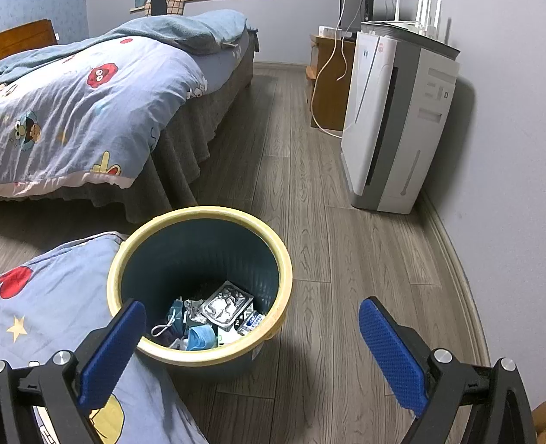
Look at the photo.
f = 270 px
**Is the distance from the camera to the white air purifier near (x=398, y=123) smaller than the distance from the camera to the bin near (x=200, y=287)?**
no

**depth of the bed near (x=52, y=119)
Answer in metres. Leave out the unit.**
0.451

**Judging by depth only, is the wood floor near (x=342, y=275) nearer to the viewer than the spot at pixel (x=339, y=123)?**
yes

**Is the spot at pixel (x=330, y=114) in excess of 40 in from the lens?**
yes

